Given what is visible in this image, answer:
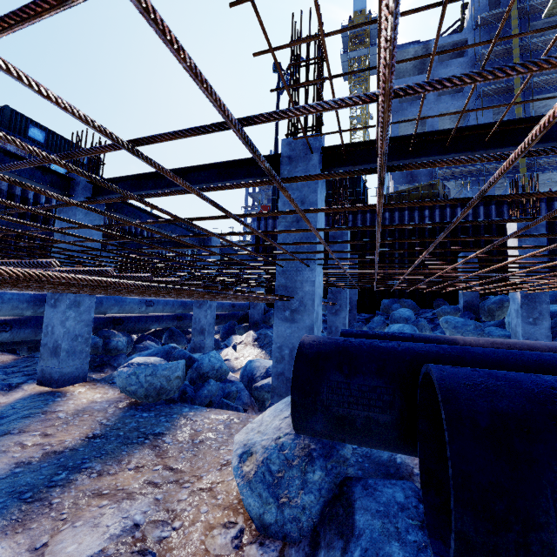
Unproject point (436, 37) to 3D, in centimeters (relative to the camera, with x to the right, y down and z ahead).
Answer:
(132, -202, 233)

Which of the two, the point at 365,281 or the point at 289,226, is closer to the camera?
the point at 289,226

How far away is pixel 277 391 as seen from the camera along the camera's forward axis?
3.99 m

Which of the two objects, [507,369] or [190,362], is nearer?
[507,369]

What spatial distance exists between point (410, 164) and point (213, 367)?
5.64 meters

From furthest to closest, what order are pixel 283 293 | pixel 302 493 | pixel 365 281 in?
pixel 365 281
pixel 283 293
pixel 302 493

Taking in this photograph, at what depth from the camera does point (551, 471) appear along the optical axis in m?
0.72

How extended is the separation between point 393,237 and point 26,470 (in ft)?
52.9

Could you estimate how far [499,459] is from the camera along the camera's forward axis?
76cm

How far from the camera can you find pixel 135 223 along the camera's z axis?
2146 mm

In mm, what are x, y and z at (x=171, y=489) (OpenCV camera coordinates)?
(-973, 1927, 2543)

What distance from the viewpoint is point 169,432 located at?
12.2 feet

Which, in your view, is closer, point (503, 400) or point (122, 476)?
point (503, 400)

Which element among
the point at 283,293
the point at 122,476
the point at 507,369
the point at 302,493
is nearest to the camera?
the point at 507,369

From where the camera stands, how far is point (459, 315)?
1196 centimetres

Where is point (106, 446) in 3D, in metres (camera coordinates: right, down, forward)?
(-2.04, 1.99, 3.31)

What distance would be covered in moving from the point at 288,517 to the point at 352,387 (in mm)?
1176

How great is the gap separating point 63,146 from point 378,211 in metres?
25.2

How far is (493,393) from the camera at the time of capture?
895mm

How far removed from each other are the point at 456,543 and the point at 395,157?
431 centimetres

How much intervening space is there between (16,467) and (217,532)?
233 centimetres

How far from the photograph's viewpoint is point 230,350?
11641mm

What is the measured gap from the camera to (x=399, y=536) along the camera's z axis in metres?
1.65
